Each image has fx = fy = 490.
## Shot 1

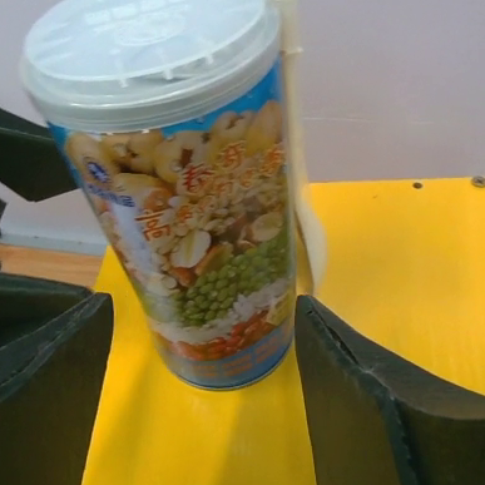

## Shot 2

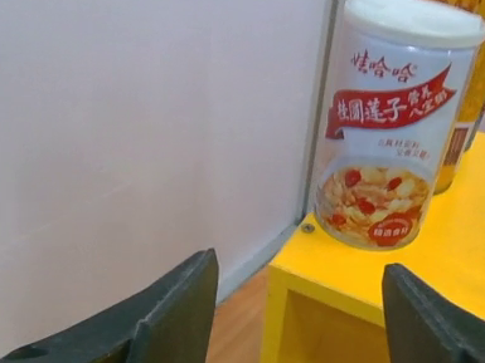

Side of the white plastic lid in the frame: right.
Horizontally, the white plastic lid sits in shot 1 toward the left.
